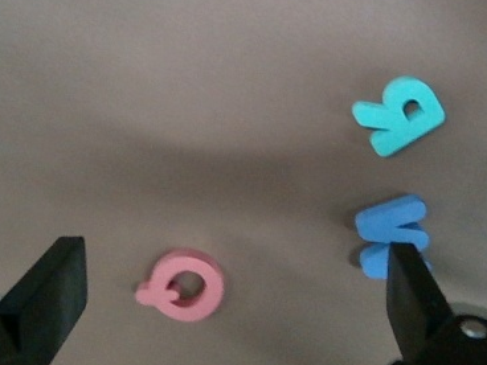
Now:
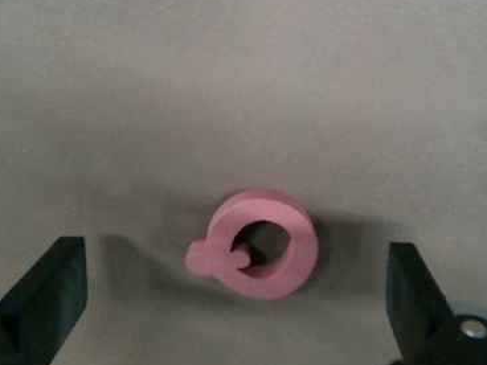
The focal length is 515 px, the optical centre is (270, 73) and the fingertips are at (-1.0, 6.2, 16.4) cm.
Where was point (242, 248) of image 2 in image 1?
[173, 287]
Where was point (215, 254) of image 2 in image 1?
[155, 291]
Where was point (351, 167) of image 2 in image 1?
[245, 237]
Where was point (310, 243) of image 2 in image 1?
[218, 285]
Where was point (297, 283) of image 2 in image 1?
[209, 311]
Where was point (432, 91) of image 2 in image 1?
[296, 190]
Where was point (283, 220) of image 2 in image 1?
[201, 270]
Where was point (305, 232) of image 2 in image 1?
[215, 278]
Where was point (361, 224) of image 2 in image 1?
[252, 273]
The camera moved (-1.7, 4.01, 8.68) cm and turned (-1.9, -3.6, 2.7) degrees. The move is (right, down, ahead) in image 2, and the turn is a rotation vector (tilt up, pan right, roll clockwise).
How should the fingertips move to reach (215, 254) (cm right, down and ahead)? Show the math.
Same point in image 1: (155, 291)
Lens distortion: small, but the parallax is too slight for a reliable depth
Estimated depth ≈ 14.9 cm
Right of the camera = (x - centre x) · depth / focal length = (215 - 270) · 14.9 / 515 = -1.6 cm
Down from the camera = (y - centre y) · depth / focal length = (254 - 73) · 14.9 / 515 = 5.2 cm
Offset = (right, down, depth) - fingertips = (-1.6, 5.2, 14.9) - (-1.0, 6.2, 16.4) = (-0.6, -1.0, -1.5) cm
Between the fingers? maybe
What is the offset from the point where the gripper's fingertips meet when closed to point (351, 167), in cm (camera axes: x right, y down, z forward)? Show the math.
Same point in image 1: (245, 237)
Lens distortion: small
With the camera's turn undone = (245, 237) rotated by (1.9, 3.6, -2.7) degrees = (285, 219)
Parallax in x = 285 - 351 = -66 px
Pixels from centre = 285 - 270 = 15 px
Depth = (focal length · move right - pixels from centre · move ahead) / parallax = (515 · (-1.7) - 15 · 8.68) / (-66) = (-875.5 - 130.2) / (-66) = -1005.7 / (-66) = 15.2 cm
Right of the camera = (x - centre x) · depth / focal length = (351 - 270) · 15.2 / 515 = 2.4 cm
Down from the camera = (y - centre y) · depth / focal length = (167 - 73) · 15.2 / 515 = 2.8 cm
Offset = (right, down, depth) - fingertips = (2.4, 2.8, 15.2) - (-1.0, 6.2, 16.4) = (3.4, -3.4, -1.2) cm
Between the fingers? no
